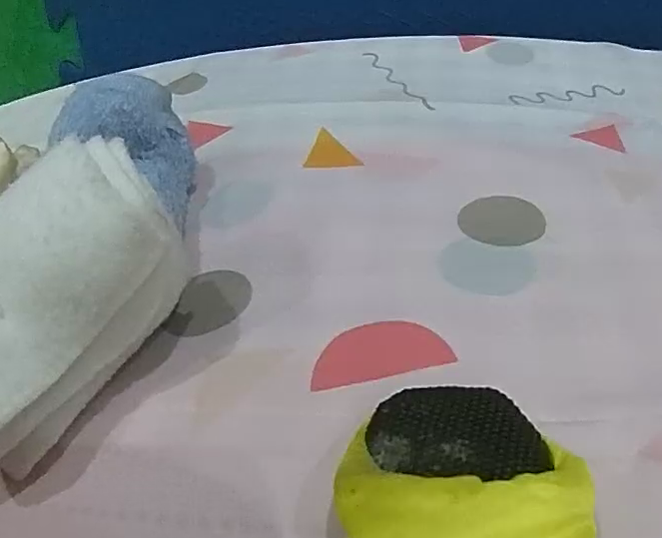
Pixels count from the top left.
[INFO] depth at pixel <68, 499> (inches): 5.7
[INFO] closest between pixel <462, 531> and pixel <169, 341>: pixel <462, 531>
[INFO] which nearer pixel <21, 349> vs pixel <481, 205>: pixel <21, 349>
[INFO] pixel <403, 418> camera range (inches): 5.1
